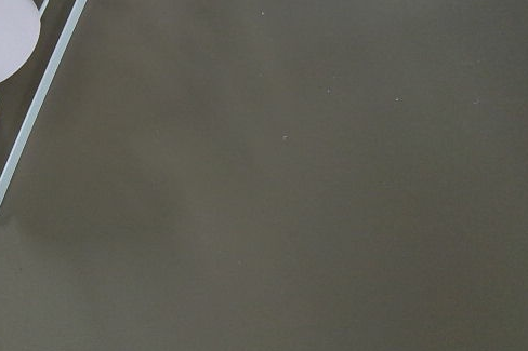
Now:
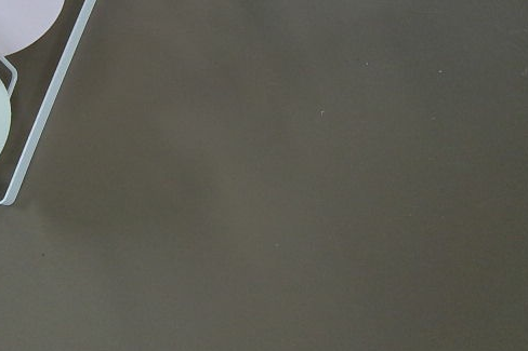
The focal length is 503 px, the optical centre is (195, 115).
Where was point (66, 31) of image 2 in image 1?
[46, 57]
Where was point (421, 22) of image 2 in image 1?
[380, 52]
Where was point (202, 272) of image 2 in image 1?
[170, 287]
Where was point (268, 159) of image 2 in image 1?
[234, 181]
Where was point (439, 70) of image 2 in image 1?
[396, 98]
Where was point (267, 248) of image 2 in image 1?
[230, 265]
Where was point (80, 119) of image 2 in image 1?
[58, 141]
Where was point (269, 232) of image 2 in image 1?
[233, 250]
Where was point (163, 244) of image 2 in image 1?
[134, 260]
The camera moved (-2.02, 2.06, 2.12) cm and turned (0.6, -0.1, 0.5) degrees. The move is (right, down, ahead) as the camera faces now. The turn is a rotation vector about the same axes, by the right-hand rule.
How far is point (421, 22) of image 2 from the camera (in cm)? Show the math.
Same point in image 1: (380, 52)
Lens distortion: small
With the camera's turn undone = (380, 52) rotated by (-0.6, 0.1, -0.5) degrees = (380, 56)
Parallax in x = 380 - 421 = -41 px
Pixels from centre = 380 - 195 = 185 px
Depth = (focal length * move right - pixels from centre * move ahead) / parallax = (503 * (-2.02) - 185 * 2.12) / (-41) = (-1016.06 - 392.2) / (-41) = -1408.26 / (-41) = 34.3 cm
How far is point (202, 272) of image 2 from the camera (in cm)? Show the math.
Same point in image 1: (170, 287)
Lens distortion: small
With the camera's turn undone = (170, 287) rotated by (-0.6, 0.1, -0.5) degrees = (172, 293)
Parallax in x = 172 - 202 = -30 px
Pixels from centre = 172 - 195 = -23 px
Depth = (focal length * move right - pixels from centre * move ahead) / parallax = (503 * (-2.02) - (-23) * 2.12) / (-30) = (-1016.06 - (-48.76)) / (-30) = -967.3 / (-30) = 32.2 cm
